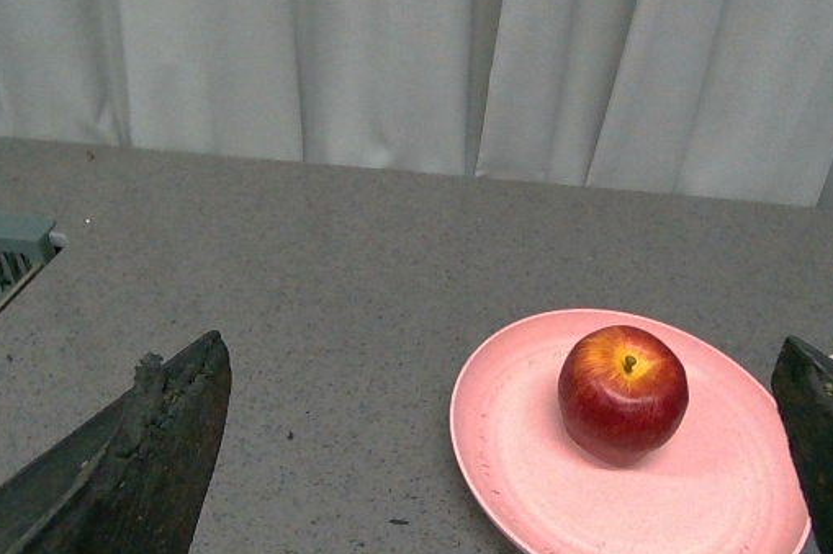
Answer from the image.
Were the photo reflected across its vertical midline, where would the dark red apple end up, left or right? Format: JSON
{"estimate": "left"}
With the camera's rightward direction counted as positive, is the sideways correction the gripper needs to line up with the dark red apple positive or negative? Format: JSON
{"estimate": "positive"}
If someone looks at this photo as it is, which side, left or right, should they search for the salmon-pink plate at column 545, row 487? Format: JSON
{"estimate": "right"}
